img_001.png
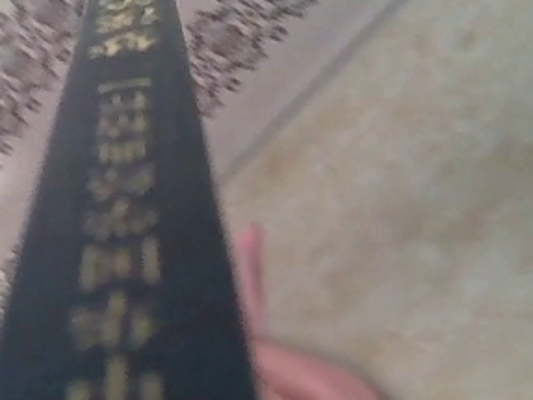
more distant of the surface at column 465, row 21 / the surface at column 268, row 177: The surface at column 268, row 177.
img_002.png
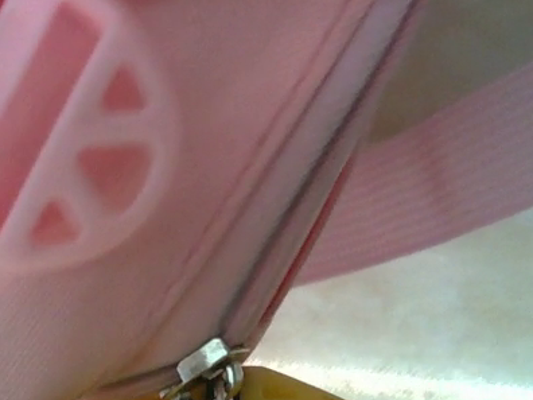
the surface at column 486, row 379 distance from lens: 13.5 centimetres.
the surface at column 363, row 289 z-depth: 14.3 centimetres.
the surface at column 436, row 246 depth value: 13.1 centimetres.
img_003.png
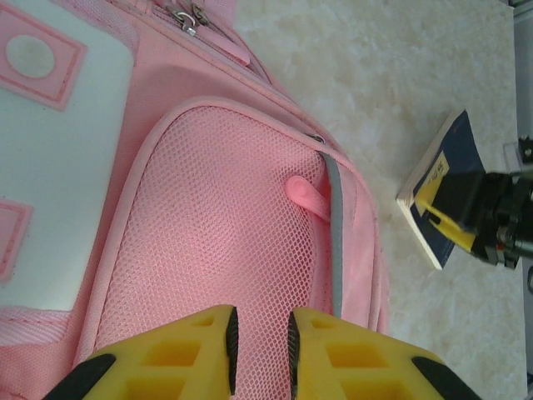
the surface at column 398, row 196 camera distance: 39.1 centimetres.
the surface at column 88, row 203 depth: 11.6 centimetres.
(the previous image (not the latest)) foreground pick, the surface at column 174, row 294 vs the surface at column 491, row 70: The surface at column 174, row 294.
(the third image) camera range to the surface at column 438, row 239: 41.6 centimetres.
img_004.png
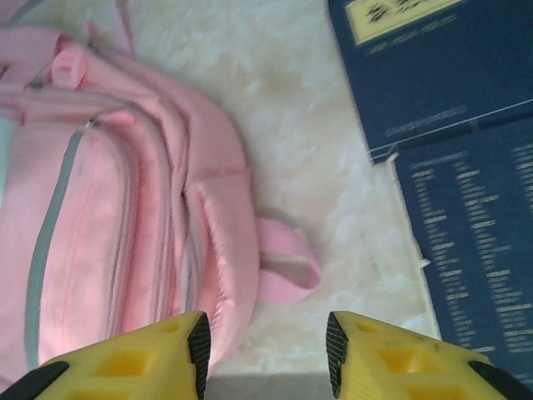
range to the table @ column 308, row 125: 25.7 centimetres.
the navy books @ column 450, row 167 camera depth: 20.6 centimetres.
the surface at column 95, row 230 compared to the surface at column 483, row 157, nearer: The surface at column 483, row 157.
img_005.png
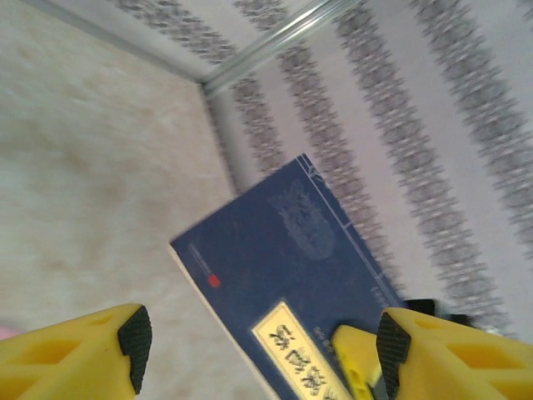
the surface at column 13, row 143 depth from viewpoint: 33.9 centimetres.
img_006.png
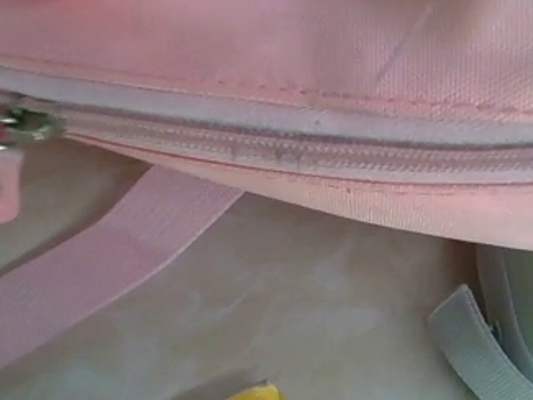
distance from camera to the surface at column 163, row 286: 20.6 centimetres.
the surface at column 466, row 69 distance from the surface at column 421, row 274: 12.8 centimetres.
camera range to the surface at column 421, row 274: 23.3 centimetres.
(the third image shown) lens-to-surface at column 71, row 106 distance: 11.6 centimetres.
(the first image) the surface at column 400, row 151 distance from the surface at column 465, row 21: 9.3 centimetres.
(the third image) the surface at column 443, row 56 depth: 45.3 centimetres.
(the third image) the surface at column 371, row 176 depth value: 36.6 centimetres.
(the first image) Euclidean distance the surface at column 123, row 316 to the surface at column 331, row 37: 59.2 centimetres.
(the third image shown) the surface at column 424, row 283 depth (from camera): 42.1 centimetres.
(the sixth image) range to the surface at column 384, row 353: 21.2 centimetres.
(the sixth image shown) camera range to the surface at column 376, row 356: 21.1 centimetres.
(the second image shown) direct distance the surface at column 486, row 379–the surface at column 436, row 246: 3.6 centimetres.
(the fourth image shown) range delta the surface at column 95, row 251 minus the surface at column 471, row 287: 3.9 centimetres.
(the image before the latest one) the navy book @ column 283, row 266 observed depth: 23.1 centimetres.
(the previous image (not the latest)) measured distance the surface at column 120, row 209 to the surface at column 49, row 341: 38.5 centimetres.
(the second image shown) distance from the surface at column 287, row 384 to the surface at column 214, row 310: 1.6 centimetres.
